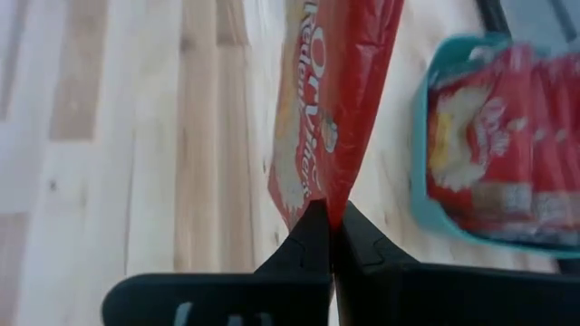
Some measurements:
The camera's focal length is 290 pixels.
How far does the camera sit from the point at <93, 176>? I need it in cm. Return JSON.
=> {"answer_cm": 30.7}
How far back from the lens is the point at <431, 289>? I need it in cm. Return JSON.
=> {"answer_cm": 3.7}
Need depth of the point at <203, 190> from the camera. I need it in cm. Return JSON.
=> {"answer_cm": 31.1}
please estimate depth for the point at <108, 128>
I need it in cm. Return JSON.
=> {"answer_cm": 32.4}
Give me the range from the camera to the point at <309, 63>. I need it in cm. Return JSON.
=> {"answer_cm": 11.0}
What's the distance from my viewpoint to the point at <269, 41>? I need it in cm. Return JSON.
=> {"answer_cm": 37.1}
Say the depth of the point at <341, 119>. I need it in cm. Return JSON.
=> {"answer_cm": 8.5}
